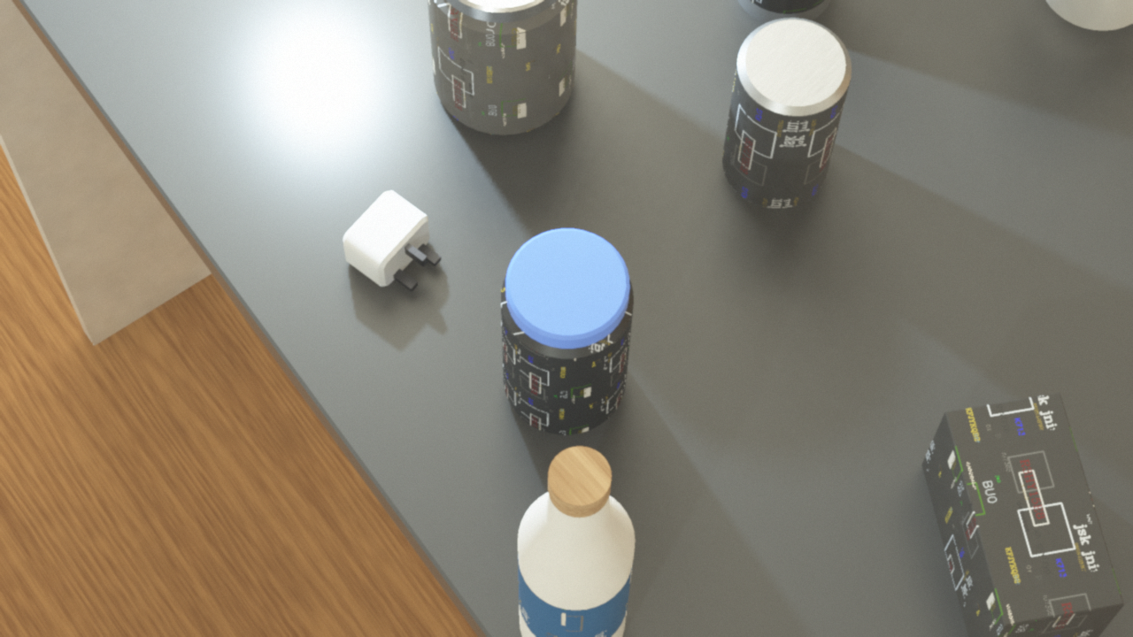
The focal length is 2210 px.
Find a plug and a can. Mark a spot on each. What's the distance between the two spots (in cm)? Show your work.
Plug: at (389, 241), depth ≈ 131.8 cm
Can: at (785, 111), depth ≈ 126.1 cm
Difference across the image ≈ 24.1 cm
Depth difference = 131.8 - 126.1 = 5.7 cm
Total distance = √(difference across the image² + depth difference²) = √(24.1² + 5.7²) = 24.8 cm
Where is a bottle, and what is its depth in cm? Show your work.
Position in the image: (575, 553)
Edge pixels: (518, 541), (634, 541)
Size in pixels = 634 - 518 = 116 px
Actual size ≈ 5.9 cm
Distance = focal length × actual size / size in pixels = 2210 × 5.9 / 116 = 112.4 cm
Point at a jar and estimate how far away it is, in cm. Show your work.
Position in the image: (566, 331)
Edge pixels: (502, 331), (630, 331)
Size in pixels = 630 - 502 = 128 px
Actual size ≈ 7.0 cm
Distance = focal length × actual size / size in pixels = 2210 × 7.0 / 128 = 120.9 cm
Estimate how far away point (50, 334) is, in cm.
232.4
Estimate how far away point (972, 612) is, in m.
1.236
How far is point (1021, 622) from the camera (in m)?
1.174
